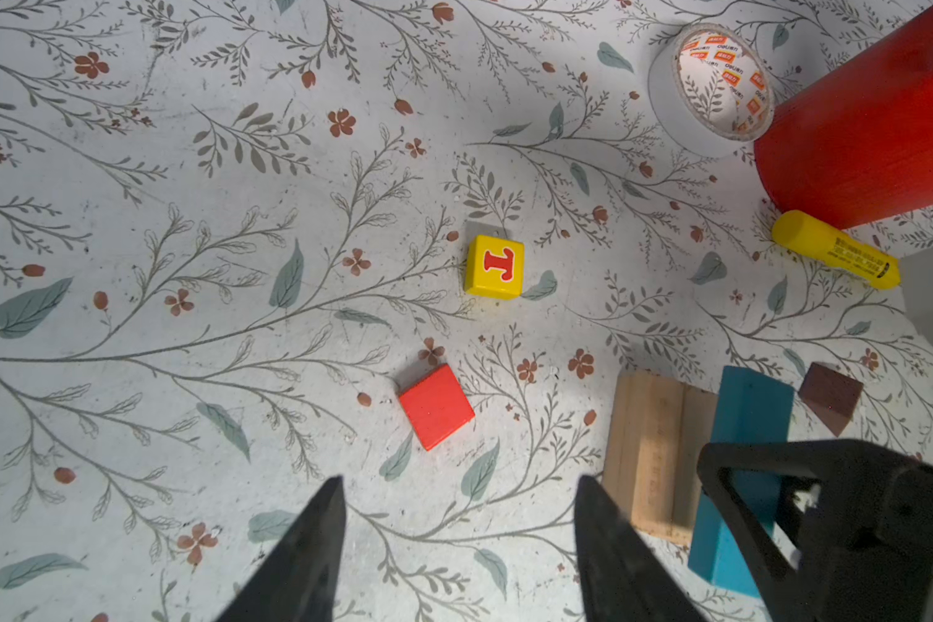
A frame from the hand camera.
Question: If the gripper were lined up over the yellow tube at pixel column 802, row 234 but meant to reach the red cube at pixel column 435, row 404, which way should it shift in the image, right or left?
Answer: left

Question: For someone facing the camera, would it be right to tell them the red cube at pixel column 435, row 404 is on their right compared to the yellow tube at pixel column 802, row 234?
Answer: yes

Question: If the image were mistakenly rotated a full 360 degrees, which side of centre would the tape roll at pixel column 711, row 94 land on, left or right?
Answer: right

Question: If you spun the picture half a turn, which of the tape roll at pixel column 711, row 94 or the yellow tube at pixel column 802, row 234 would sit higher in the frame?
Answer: the yellow tube

